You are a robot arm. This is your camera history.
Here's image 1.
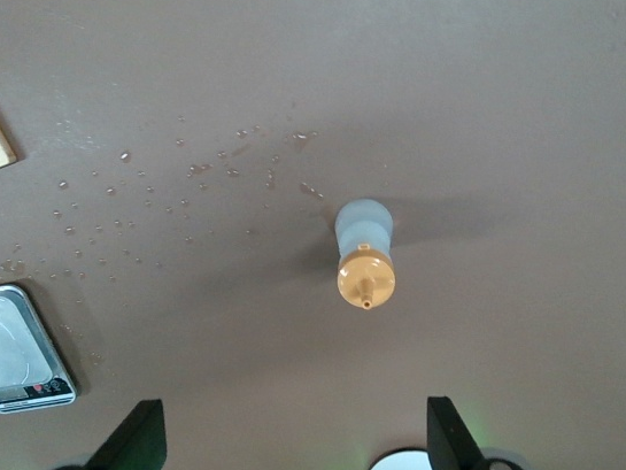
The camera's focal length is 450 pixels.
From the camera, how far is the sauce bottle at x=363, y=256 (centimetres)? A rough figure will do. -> 40
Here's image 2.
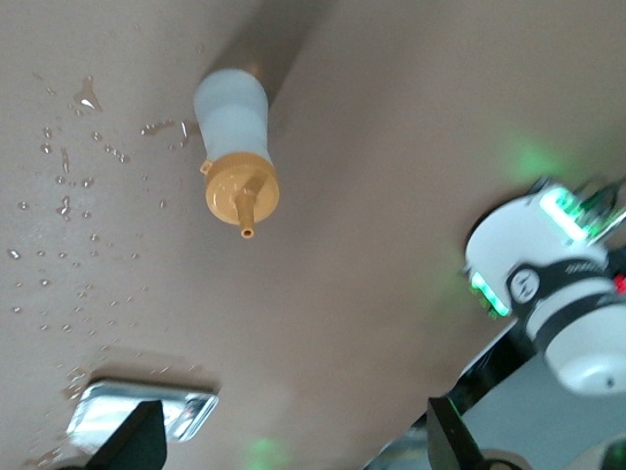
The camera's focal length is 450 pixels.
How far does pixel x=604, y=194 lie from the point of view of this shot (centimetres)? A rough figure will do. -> 61
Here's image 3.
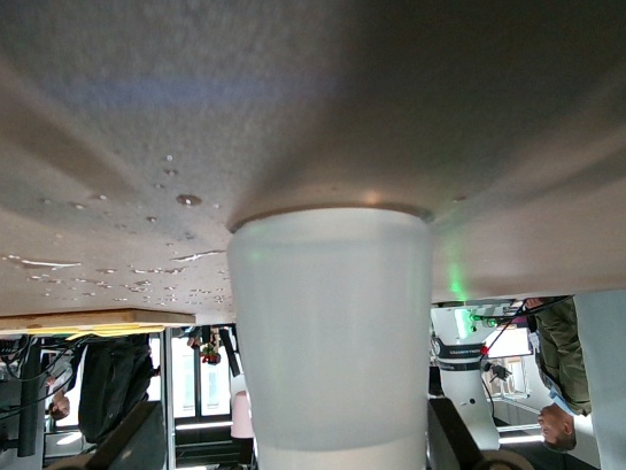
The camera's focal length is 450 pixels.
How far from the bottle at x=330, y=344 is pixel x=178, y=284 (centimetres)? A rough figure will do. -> 20
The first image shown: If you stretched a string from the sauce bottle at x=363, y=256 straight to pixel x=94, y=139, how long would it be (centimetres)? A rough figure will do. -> 37
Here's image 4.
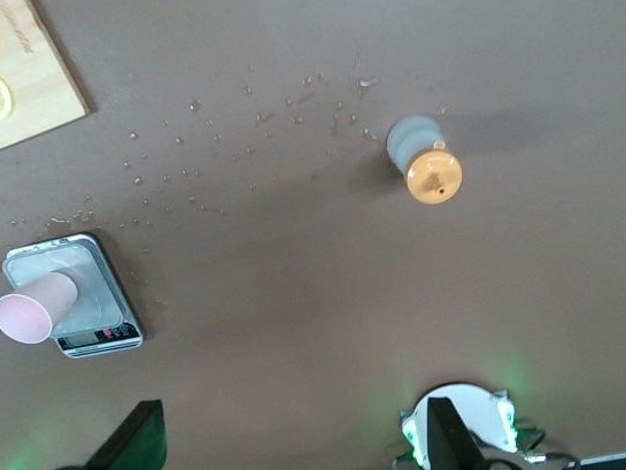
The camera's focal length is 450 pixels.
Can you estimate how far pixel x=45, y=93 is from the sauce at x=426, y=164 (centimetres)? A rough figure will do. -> 48
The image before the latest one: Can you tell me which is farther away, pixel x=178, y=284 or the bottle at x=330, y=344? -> pixel x=178, y=284
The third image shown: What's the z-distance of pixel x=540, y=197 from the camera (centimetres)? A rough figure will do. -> 13
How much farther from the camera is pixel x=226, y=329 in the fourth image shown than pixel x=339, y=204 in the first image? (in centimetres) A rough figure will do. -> 17
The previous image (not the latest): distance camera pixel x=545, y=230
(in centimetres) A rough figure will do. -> 19
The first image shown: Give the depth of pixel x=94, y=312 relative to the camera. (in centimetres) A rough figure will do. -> 64
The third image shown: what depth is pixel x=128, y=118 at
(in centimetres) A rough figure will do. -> 7
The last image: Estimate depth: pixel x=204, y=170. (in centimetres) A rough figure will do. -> 61
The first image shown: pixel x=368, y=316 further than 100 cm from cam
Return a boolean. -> false
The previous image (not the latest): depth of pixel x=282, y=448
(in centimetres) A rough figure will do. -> 13
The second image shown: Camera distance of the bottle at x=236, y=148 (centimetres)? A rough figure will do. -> 32
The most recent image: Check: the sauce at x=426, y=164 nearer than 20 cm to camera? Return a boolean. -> false
